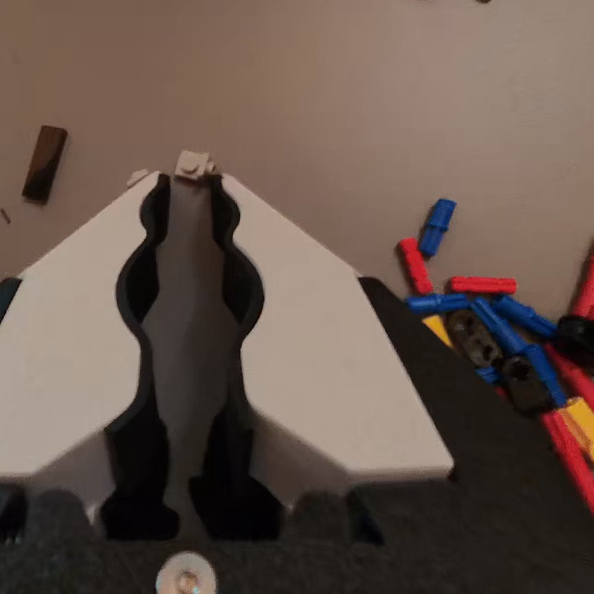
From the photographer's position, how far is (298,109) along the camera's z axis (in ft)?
0.50

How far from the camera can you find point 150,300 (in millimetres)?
106

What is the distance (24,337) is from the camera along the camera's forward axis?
0.252 ft

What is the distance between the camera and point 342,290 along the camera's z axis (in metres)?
0.10

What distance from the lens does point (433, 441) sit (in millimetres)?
75

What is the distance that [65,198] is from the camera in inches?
5.83
